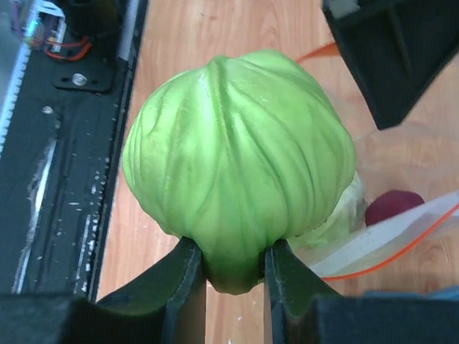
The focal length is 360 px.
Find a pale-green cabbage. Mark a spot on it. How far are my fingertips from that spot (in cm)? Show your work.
Where the fingertips would meet: at (238, 232), depth: about 14.9 cm
Pale-green cabbage: at (239, 156), depth: about 10.7 cm
Ahead = object depth - fingertip depth = 10.7 - 14.9 = -4.2 cm
Right of the fingertips: about 0.2 cm
Down from the fingertips: about -2.8 cm
Distance = sqrt(ahead^2 + right^2 + down^2) = sqrt((-4.2)^2 + 0.2^2 + (-2.8)^2) = 5.1 cm
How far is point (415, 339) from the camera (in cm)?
3.1
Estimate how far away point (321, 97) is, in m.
0.130
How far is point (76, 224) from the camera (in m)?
0.386
